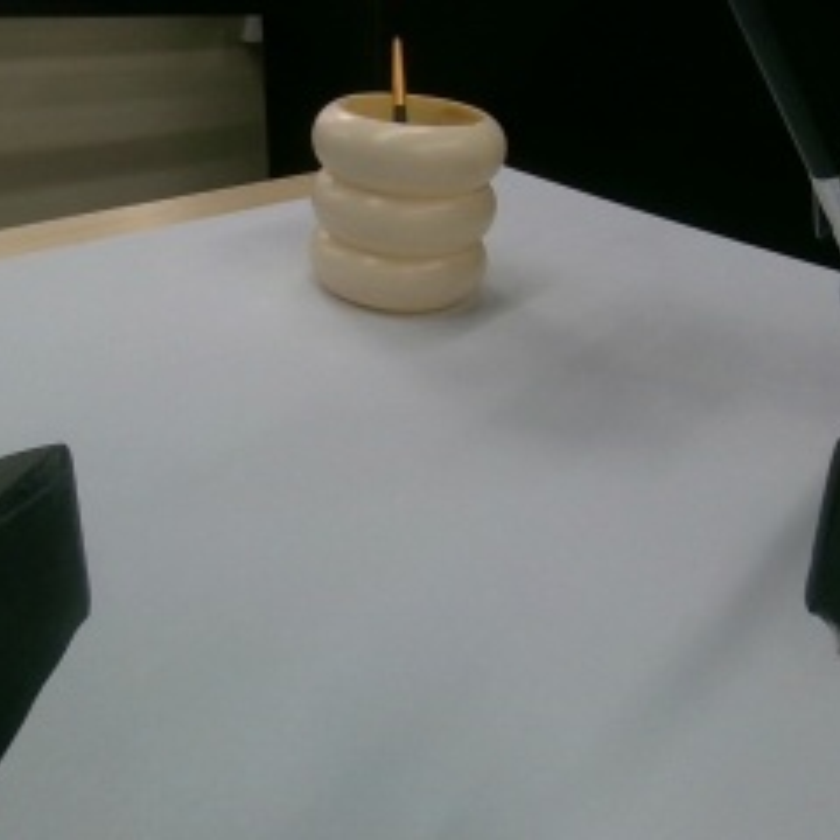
Can I get the width of the holder near (x=411, y=197) in m? Number only. Answer: 0.097
